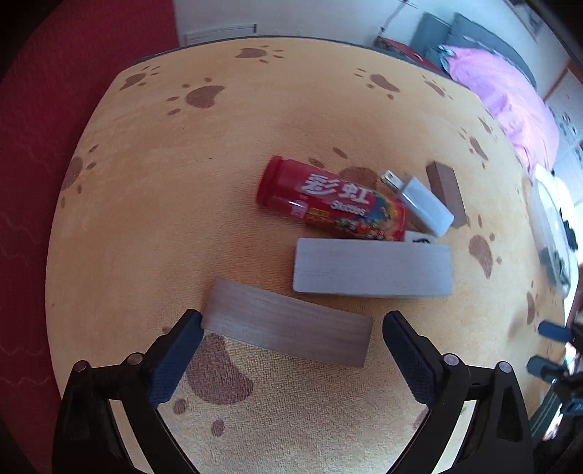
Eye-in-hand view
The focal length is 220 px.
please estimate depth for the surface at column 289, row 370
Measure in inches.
4.5
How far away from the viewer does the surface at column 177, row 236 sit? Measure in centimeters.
12.9
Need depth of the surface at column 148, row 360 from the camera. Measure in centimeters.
6.4
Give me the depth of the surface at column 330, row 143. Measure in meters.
0.166
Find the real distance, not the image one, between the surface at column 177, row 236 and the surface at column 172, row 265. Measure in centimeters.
1.9
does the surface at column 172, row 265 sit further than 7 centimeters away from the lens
Yes
